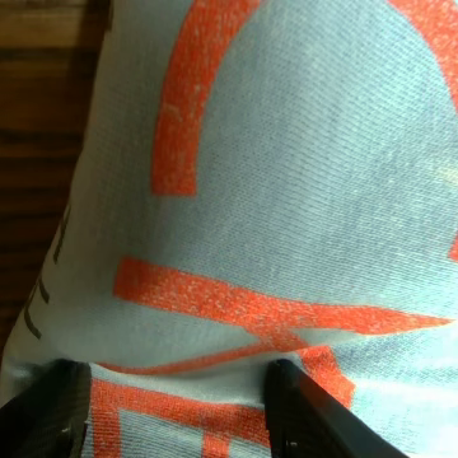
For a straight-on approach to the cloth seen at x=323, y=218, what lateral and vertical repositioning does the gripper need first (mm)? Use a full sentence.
To point right at the cloth, I need to shift 27 mm to the right and 41 mm up.
